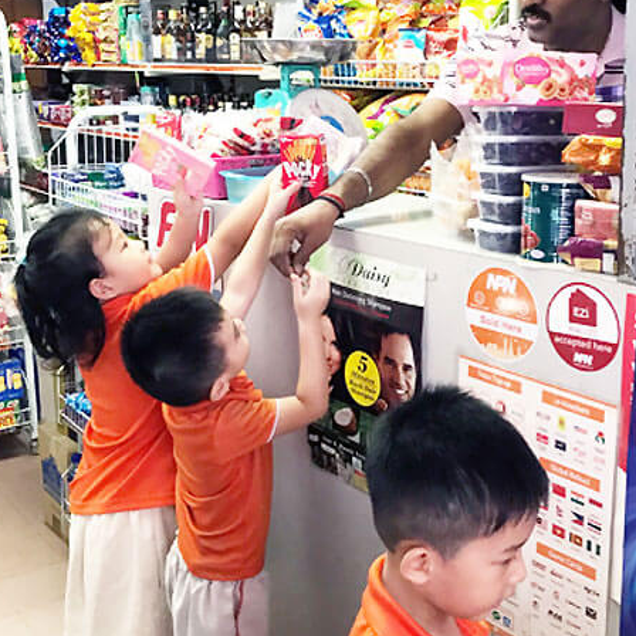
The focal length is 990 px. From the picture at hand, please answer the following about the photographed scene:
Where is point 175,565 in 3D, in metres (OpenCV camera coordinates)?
(-0.32, 0.55, 2.25)

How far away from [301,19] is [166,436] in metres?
2.39

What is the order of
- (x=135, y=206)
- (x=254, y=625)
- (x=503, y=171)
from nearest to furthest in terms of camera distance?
(x=503, y=171), (x=254, y=625), (x=135, y=206)

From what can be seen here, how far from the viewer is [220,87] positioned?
217 inches

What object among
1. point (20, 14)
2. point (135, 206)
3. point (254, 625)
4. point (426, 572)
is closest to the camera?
point (426, 572)

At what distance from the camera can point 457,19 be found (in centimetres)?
347

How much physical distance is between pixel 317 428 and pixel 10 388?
3.41 m

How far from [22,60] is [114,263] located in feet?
17.4

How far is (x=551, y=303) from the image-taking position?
4.67 ft

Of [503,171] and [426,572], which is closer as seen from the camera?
[426,572]

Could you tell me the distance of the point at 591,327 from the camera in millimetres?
1364

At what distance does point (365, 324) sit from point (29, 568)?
2.64 m

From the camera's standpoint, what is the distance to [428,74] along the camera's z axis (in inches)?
136

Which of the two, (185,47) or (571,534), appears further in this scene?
(185,47)

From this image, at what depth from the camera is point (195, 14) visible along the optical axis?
4.97 m

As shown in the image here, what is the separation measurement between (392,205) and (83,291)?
0.70m

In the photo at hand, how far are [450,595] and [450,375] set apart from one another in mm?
464

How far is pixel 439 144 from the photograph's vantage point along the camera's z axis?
80.4 inches

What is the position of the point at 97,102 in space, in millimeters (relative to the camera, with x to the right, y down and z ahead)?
(-1386, -1351, 6228)

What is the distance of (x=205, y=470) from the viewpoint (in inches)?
79.8

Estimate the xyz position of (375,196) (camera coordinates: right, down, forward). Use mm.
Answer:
(112, -236, 1922)

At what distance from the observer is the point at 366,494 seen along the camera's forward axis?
1908 mm
